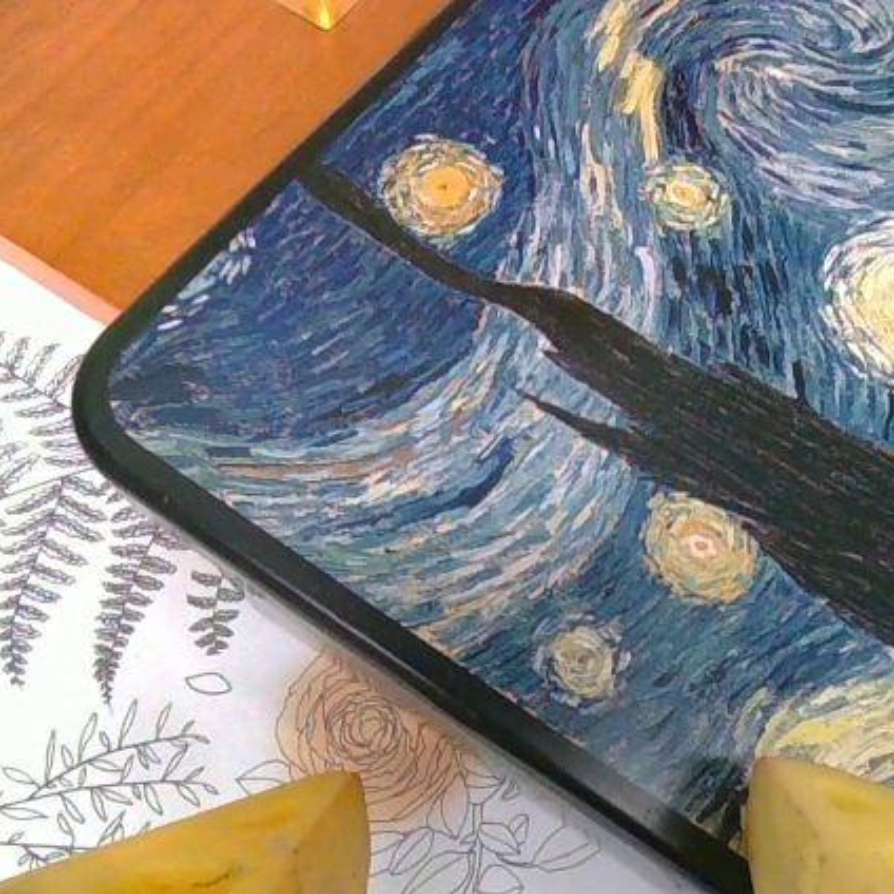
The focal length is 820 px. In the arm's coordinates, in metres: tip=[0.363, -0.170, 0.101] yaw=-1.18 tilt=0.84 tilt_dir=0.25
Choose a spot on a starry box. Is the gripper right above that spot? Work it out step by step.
Starry box: pixel (768, 380)
Going straight down, the gripper lands at: (557, 808)
Offset right in the image ~ 0.030 m
Offset up in the image ~ 0.056 m
Image right, in the arm's axes = (cos(yaw), sin(yaw)) = (cos(-1.18), sin(-1.18)) = (0.381, -0.925)
Image up, in the arm's axes = (-sin(yaw), cos(yaw)) = (0.925, 0.381)
Move = offset right * image right + offset up * image up = 0.030 * (0.381, -0.925) + 0.056 * (0.925, 0.381) = (0.063, -0.006) m
Goal = tip + move = (0.363, -0.170) + (0.063, -0.006) = (0.426, -0.176) m
Length of the move = sqrt(0.063**2 + (-0.006)**2) = 0.063 m
Lined up (within 0.02 m)? 0.063 >= 0.02, so no
